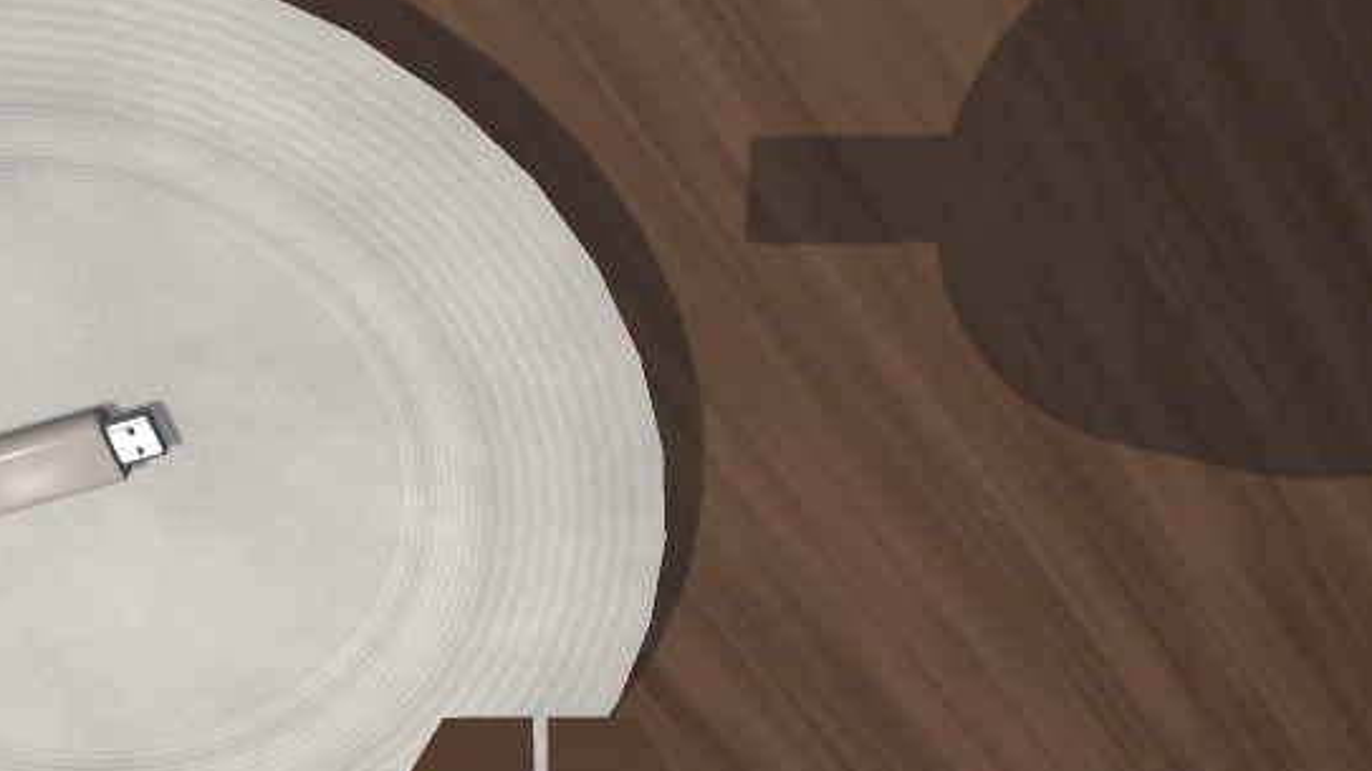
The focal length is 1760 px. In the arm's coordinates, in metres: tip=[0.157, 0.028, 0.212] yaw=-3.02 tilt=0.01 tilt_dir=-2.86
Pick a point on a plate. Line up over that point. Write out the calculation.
Plate: at (3, 266)
Spot straight below the gripper: (525, 73)
Offset right in the image ≈ -0.077 m
Offset up in the image ≈ -0.029 m
Image right, in the arm's axes = (cos(yaw), sin(yaw)) = (cos(-3.02), sin(-3.02)) = (-0.993, -0.121)
Image up, in the arm's axes = (-sin(yaw), cos(yaw)) = (0.121, -0.993)
Move = offset right * image right + offset up * image up = -0.077 * (-0.993, -0.121) + (-0.029) * (0.121, -0.993) = (0.073, 0.038) m
Goal = tip + move = (0.157, 0.028) + (0.073, 0.038) = (0.230, 0.066) m
Length of the move = sqrt(0.073^2 + 0.038^2) = 0.082 m
Lined up before the move (within 0.02 m)? 0.082 >= 0.02, so no
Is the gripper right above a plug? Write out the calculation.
Plug: at (36, 463)
Spot straight below the gripper: (525, 73)
Offset right in the image ≈ -0.074 m
Offset up in the image ≈ -0.058 m
Image right, in the arm's axes = (cos(yaw), sin(yaw)) = (cos(-3.02), sin(-3.02)) = (-0.993, -0.121)
Image up, in the arm's axes = (-sin(yaw), cos(yaw)) = (0.121, -0.993)
Move = offset right * image right + offset up * image up = -0.074 * (-0.993, -0.121) + (-0.058) * (0.121, -0.993) = (0.066, 0.067) m
Goal = tip + move = (0.157, 0.028) + (0.066, 0.067) = (0.223, 0.095) m
Length of the move = sqrt(0.066^2 + 0.067^2) = 0.094 m
Lined up (within 0.02 m)? 0.094 >= 0.02, so no
